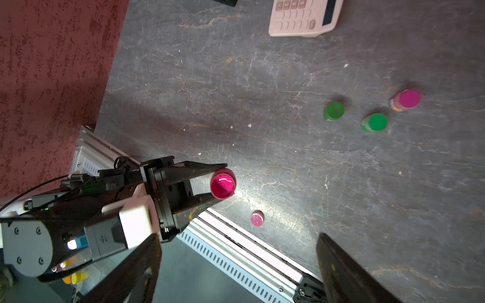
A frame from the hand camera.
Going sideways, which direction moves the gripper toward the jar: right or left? left
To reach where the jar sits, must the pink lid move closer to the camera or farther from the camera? closer
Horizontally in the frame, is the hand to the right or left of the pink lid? left
